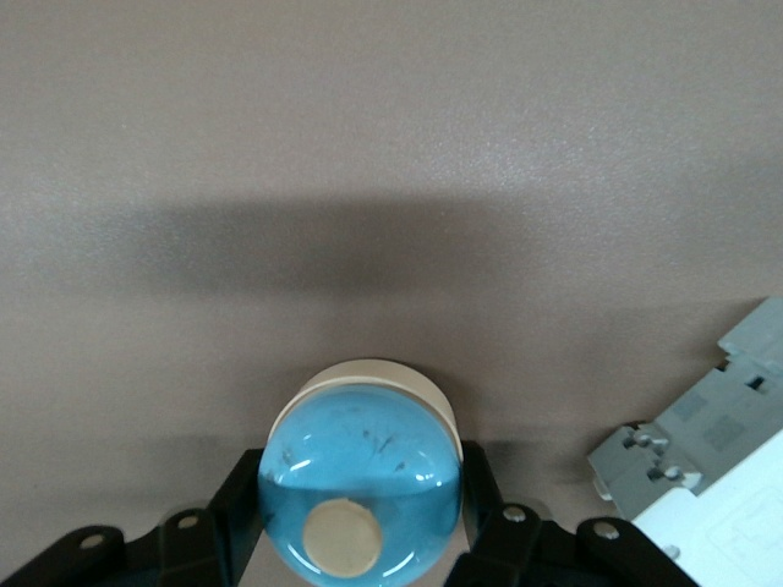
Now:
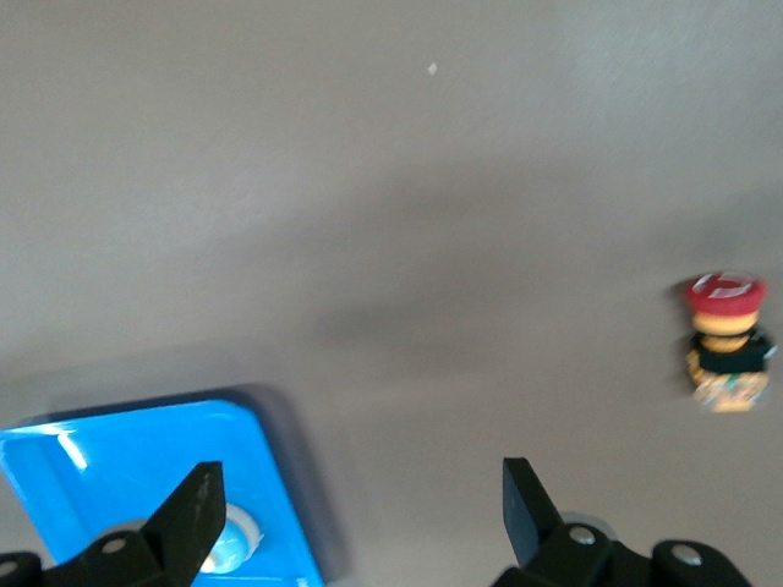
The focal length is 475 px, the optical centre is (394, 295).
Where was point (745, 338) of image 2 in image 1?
out of view
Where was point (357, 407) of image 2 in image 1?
out of view
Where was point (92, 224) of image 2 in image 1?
out of view
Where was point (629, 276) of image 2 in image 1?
out of view
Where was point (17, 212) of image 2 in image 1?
out of view
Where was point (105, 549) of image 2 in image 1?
on the gripper
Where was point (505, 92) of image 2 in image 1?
out of view
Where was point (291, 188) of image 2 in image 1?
out of view
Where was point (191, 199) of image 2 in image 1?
out of view
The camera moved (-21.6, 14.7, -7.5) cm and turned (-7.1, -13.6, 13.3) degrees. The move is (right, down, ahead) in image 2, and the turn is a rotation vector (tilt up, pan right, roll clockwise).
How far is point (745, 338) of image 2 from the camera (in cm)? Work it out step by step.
Same point in image 1: out of view, so can't triangulate
Depth ≈ 26.5 cm
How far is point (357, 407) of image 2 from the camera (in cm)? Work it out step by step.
Same point in image 1: out of view, so can't triangulate
Depth ≈ 38.1 cm
